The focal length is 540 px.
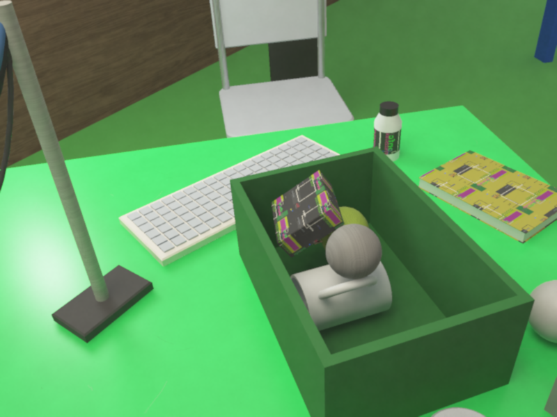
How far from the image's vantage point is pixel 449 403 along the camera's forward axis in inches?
20.84

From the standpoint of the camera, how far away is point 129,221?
786 millimetres

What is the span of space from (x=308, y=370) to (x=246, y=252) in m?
0.213

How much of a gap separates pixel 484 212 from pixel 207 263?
387 mm

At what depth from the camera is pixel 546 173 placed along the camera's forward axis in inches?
91.74

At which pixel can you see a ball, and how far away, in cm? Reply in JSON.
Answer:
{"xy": [354, 251], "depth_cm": 52.7}

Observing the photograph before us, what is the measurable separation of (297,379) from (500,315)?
20.6 cm

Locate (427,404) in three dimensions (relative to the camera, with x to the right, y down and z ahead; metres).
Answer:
(0.142, 0.187, 0.517)

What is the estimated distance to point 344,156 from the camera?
2.280 feet

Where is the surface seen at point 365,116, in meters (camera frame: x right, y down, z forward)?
(0.461, -0.486, 2.859)

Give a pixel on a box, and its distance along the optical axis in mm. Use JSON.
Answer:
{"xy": [306, 214], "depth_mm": 600}

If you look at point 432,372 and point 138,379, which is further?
point 138,379

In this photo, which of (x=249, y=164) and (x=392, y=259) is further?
(x=249, y=164)

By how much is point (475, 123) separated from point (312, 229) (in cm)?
55.0

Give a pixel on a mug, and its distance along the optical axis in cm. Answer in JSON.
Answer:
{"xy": [345, 303], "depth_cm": 58.1}

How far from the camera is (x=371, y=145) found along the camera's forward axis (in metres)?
0.952

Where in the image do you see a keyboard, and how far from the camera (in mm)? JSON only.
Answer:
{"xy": [207, 203], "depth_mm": 805}

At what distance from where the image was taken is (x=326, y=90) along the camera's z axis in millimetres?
2042

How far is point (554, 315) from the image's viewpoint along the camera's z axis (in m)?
0.550

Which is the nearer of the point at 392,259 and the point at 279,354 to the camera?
the point at 279,354

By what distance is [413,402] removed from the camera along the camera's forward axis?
50.6cm
